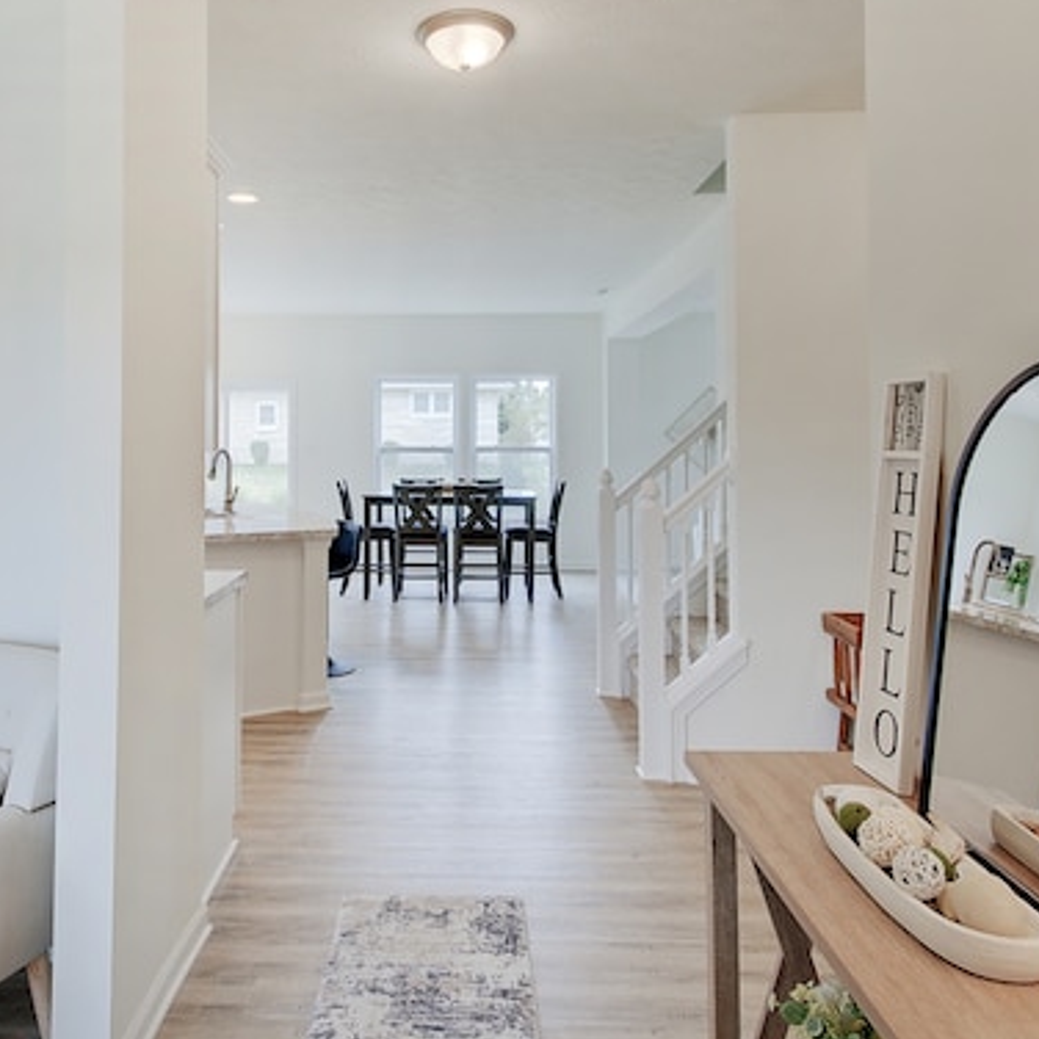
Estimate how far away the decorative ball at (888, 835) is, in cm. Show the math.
Edges: (908, 809), (871, 862)
True size ≈ 8.4 cm
Apparent size = √((908 − 871)² + (862 − 809)²) = 65 px
Focal length ≈ 860 px
Depth = focal length × true size / apparent size = 860 × 8.4 / 65 = 111.1 cm
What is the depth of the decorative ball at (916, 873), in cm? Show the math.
Edges: (919, 843), (919, 900)
True size ≈ 6.8 cm
Apparent size = 900 − 843 = 57 px
Depth = focal length × true size / apparent size = 860 × 6.8 / 57 = 102.6 cm
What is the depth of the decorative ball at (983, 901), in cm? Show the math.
Edges: (950, 881), (1036, 933)
True size ≈ 11.4 cm
Apparent size = √((1036 − 950)² + (933 − 881)²) = 100 px
Depth = focal length × true size / apparent size = 860 × 11.4 / 100 = 98.0 cm
